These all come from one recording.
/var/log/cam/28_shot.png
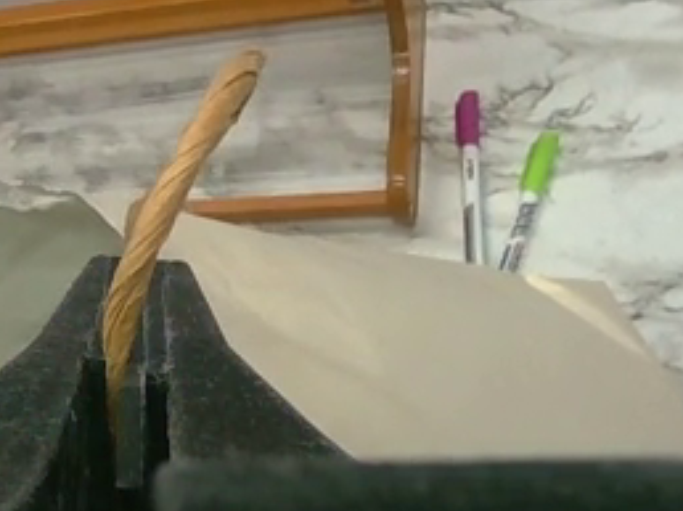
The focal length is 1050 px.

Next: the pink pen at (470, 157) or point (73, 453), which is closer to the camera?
point (73, 453)
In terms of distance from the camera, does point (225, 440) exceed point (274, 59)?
No
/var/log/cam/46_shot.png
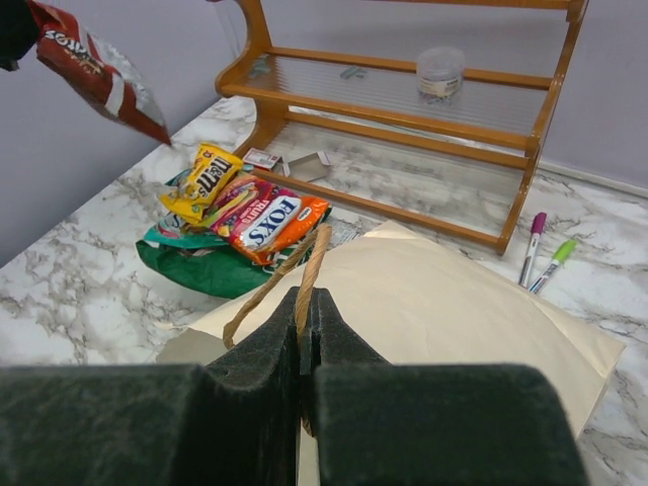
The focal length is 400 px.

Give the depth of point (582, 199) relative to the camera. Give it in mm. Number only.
581
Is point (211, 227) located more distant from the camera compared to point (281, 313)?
Yes
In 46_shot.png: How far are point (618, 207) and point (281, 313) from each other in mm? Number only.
627
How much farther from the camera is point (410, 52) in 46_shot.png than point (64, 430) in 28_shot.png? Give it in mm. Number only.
551
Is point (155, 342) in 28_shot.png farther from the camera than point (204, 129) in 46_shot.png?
No
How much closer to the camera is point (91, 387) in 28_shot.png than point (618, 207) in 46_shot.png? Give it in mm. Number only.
467
